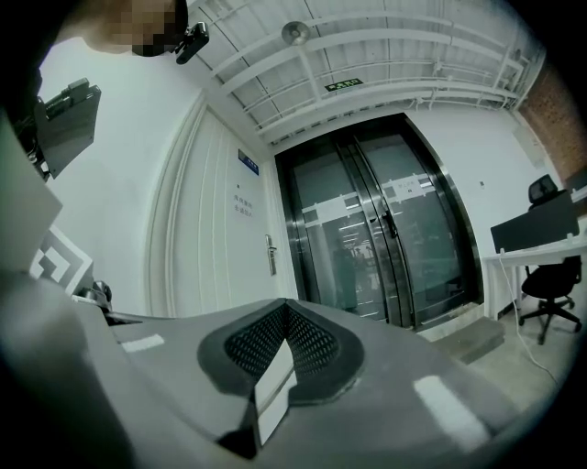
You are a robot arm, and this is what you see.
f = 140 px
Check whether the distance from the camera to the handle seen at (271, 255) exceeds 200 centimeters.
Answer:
no
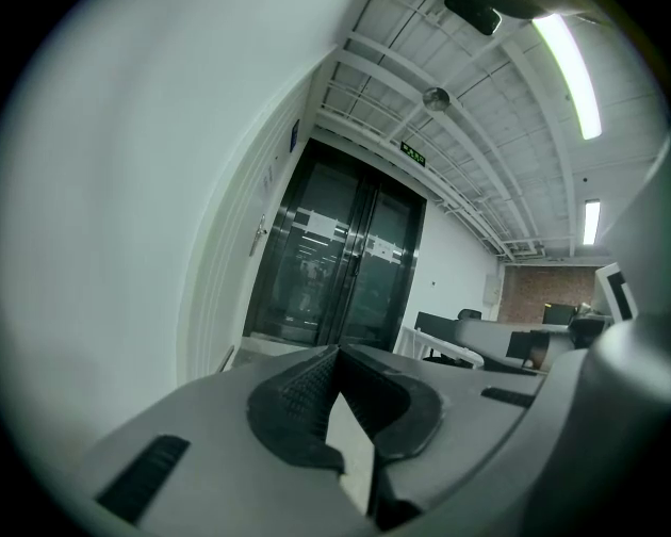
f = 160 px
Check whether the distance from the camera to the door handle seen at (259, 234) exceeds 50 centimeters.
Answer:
yes
